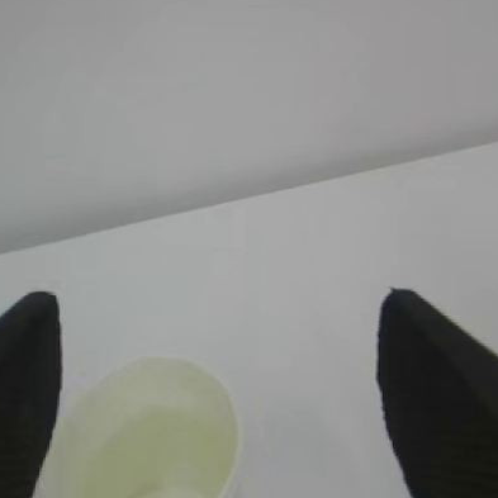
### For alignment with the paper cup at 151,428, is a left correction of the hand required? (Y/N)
Y

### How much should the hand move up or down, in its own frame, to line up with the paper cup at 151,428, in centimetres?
10.7cm down

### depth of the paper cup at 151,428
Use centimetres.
24.7cm

